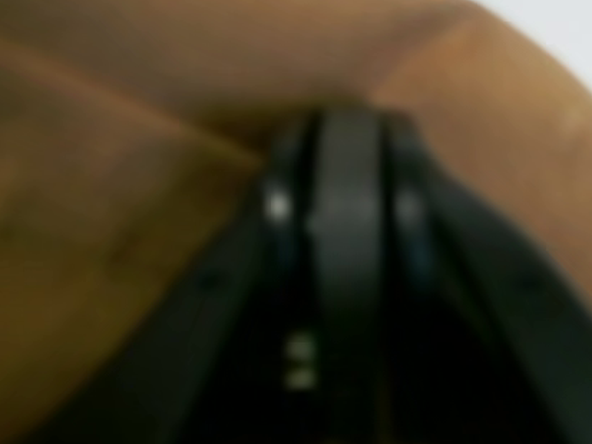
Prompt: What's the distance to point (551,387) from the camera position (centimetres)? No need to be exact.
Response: 7 cm

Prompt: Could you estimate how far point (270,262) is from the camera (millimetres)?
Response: 91 mm

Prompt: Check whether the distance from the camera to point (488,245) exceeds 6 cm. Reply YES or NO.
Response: YES

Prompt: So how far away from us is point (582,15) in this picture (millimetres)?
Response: 142 mm

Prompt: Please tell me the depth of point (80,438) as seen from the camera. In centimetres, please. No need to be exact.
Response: 6 cm

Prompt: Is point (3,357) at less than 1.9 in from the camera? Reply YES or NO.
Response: NO

